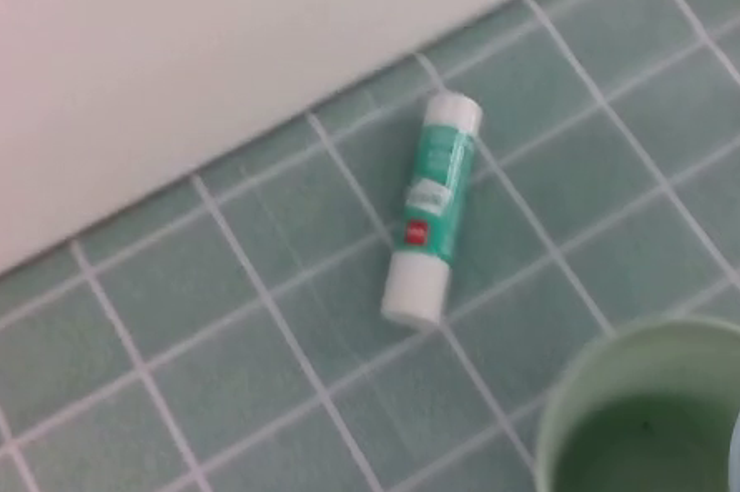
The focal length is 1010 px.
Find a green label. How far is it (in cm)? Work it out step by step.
Pixel: (439, 172)
Edge pixels: (410, 186), (463, 197)
Apparent size = sqrt((463 - 410)^2 + (197 - 186)^2) = 54 px
True size: about 2.0 cm
Distance from the camera = focal length * true size / apparent size = 1010 * 2.0 / 54 = 37.4 cm
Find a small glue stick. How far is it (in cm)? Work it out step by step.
Pixel: (418, 280)
Edge pixels: (408, 325), (458, 93)
Apparent size = sqrt((458 - 408)^2 + (325 - 93)^2) = 237 px
True size: about 8.6 cm
Distance from the camera = focal length * true size / apparent size = 1010 * 8.6 / 237 = 36.6 cm
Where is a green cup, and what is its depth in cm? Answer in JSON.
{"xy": [639, 418], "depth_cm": 33.1}
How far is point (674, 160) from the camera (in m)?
0.372
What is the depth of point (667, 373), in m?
0.315
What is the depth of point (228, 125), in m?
0.372
